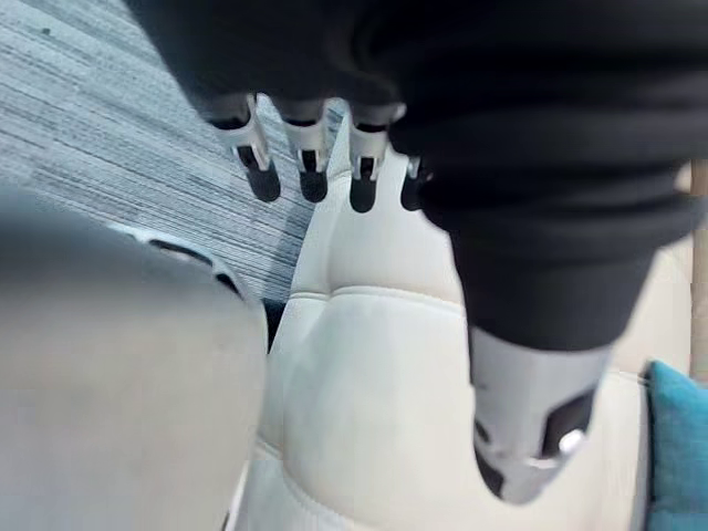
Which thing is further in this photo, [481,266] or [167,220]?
[167,220]

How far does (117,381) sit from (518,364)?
0.405ft

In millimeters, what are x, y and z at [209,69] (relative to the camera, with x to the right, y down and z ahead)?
(-32, -43, 70)

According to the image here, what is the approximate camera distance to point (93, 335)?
0.107m

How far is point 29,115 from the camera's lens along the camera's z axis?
460 mm

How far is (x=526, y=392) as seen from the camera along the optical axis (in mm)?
63

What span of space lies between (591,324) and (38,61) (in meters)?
0.730

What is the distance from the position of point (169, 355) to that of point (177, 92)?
0.589 meters

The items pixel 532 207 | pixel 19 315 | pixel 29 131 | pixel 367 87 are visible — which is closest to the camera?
pixel 532 207

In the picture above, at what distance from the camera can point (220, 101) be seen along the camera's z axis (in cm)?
9.0

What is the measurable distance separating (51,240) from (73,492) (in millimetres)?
78

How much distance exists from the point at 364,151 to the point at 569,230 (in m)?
0.113

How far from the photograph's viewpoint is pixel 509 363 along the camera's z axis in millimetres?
61

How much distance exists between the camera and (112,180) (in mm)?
491

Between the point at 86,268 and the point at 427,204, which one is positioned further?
the point at 86,268

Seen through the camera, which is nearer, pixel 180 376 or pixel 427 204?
pixel 427 204

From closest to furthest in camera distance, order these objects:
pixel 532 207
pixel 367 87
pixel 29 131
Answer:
pixel 532 207
pixel 367 87
pixel 29 131

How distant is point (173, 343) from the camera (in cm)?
12.7

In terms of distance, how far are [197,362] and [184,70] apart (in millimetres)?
104

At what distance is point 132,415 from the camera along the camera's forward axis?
11.7 centimetres

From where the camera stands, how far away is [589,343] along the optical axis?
0.056 meters

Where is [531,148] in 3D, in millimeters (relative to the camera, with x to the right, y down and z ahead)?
(22, -17, 45)

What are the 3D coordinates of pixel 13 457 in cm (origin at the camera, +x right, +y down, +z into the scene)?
(-9.7, 5.0, 9.1)
